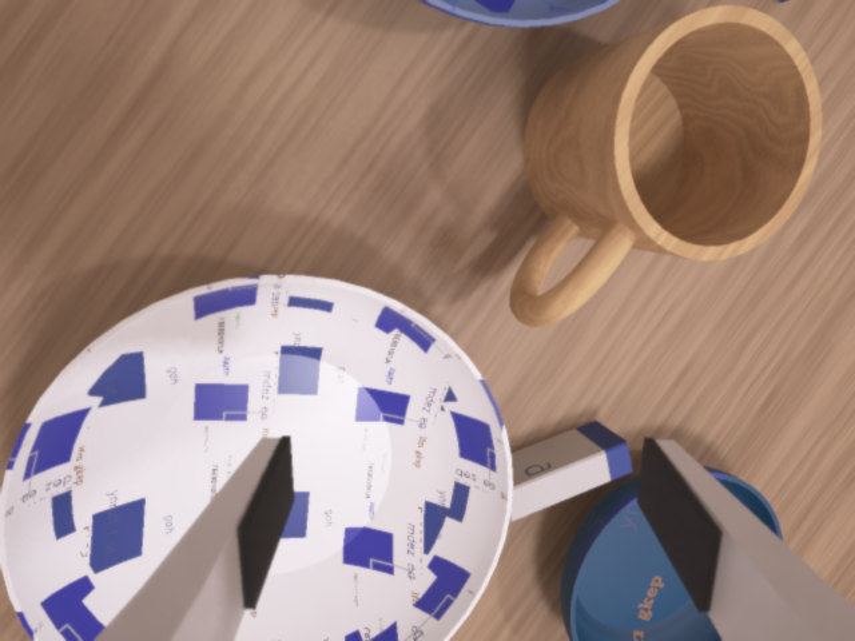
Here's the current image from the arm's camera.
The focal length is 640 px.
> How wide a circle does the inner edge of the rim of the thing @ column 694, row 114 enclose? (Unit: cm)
6.3
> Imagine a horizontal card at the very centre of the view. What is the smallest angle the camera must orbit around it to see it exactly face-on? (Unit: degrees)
20
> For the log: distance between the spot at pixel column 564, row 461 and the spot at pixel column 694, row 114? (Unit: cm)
14.0
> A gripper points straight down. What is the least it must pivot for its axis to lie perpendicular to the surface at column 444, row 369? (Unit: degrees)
56
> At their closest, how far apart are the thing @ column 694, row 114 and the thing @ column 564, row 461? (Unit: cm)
6.3
